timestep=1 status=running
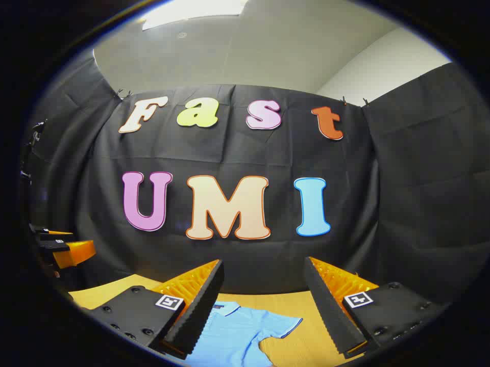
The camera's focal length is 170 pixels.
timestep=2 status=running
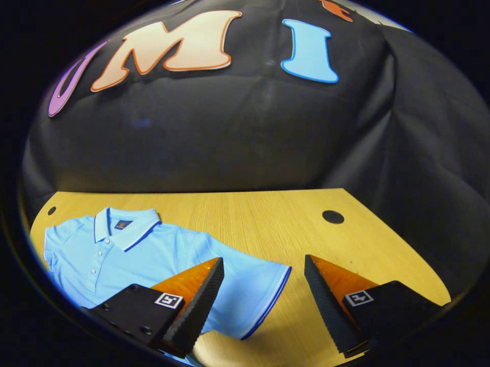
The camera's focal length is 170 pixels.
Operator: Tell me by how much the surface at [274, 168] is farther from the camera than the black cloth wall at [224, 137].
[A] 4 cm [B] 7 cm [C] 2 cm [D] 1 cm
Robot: B
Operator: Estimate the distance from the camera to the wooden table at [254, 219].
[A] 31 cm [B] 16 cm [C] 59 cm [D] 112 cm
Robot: A
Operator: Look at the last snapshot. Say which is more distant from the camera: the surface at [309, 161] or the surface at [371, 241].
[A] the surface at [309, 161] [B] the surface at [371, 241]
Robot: A
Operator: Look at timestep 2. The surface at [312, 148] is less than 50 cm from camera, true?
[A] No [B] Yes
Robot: B
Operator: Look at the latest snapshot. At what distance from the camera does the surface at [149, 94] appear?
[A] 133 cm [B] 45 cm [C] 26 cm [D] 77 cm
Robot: C
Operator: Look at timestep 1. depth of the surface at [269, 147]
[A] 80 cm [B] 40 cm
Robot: A
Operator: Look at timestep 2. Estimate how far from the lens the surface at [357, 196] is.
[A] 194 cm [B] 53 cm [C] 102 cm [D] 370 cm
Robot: B
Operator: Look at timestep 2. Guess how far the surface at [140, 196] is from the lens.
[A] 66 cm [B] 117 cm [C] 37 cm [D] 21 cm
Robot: C
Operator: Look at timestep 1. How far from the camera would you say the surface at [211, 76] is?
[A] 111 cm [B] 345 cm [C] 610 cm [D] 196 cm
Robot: D
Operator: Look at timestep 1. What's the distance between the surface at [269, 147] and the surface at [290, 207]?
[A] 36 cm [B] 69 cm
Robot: A
